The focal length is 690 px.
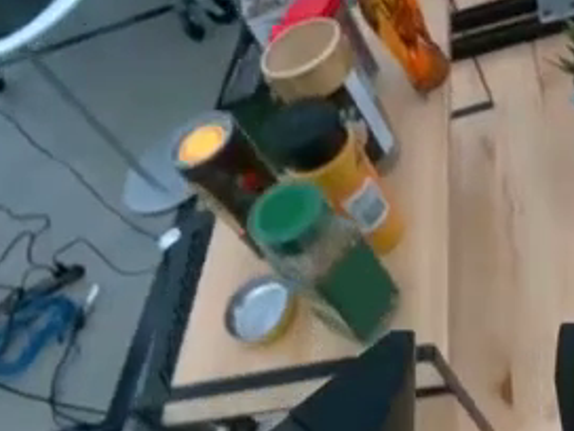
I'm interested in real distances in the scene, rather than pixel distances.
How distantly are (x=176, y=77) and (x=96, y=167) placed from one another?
0.476m

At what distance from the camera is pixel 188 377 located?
480mm

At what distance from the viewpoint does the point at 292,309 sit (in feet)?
1.525

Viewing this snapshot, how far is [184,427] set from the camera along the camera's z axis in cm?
45.6

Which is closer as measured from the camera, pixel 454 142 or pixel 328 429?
pixel 328 429

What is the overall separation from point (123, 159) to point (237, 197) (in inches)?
86.08

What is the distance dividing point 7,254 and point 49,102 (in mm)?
897

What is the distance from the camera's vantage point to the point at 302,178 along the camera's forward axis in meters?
0.409

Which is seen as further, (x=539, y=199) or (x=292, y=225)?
(x=539, y=199)

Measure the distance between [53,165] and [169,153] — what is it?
56.7 centimetres

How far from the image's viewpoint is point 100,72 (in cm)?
315.8

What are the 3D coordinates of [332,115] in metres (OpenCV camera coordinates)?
(0.028, -0.058, 0.404)

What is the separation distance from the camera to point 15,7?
1889mm

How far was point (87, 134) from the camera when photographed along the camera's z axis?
2834 millimetres

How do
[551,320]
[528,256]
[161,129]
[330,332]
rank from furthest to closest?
[161,129] → [528,256] → [551,320] → [330,332]

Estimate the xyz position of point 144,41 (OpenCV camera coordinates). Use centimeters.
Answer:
(-58.6, -74.2, 314.4)

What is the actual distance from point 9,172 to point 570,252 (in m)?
2.704

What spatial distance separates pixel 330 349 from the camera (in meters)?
0.435

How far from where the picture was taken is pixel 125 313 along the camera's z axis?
2026mm

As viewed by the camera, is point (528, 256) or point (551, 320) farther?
point (528, 256)

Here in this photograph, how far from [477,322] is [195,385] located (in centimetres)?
25.2

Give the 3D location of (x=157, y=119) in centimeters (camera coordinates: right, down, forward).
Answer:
(-45.5, -34.8, 266.4)

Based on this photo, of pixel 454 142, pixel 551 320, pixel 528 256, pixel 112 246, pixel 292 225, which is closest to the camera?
pixel 292 225
